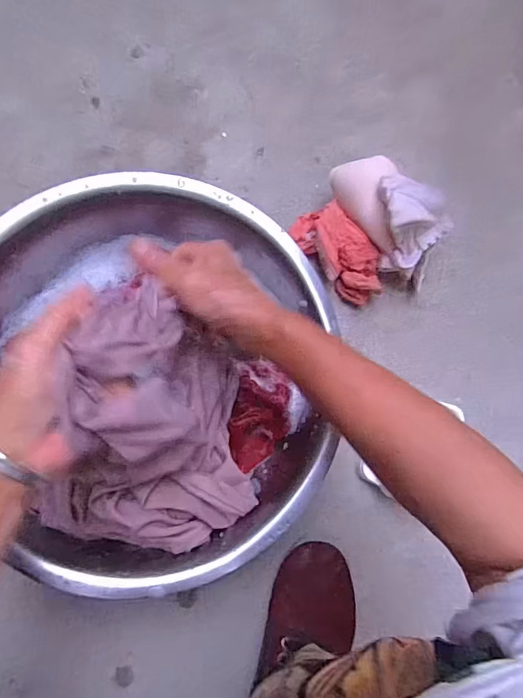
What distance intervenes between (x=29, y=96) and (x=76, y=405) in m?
0.443

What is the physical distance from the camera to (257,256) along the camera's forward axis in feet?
1.463

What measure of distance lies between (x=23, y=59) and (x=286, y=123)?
324mm

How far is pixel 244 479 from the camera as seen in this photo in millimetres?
395

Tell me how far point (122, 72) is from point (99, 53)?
1.36 inches

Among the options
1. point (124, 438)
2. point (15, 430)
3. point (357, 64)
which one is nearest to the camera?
point (15, 430)

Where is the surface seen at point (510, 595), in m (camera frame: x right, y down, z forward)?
(0.114, 0.113, 0.193)

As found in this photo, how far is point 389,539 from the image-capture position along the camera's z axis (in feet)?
1.553

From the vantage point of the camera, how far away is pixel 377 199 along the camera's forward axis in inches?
18.58

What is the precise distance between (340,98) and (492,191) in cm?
24.4

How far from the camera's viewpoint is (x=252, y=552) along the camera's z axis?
1.196 ft

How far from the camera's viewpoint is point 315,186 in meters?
0.541

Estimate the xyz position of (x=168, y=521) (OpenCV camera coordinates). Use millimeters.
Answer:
(-79, 145, 355)

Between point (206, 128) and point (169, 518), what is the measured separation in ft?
1.491

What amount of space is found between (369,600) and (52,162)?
62.5 centimetres

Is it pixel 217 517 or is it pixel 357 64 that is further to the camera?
pixel 357 64

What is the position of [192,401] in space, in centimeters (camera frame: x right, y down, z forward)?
(-6.3, 4.7, 38.0)

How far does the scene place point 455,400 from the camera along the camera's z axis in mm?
521

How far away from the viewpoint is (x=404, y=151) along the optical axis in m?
0.579

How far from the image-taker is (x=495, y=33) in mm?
604

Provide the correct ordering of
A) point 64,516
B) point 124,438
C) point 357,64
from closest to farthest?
point 124,438, point 64,516, point 357,64

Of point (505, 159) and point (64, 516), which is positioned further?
point (505, 159)

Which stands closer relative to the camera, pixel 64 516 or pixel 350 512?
pixel 64 516
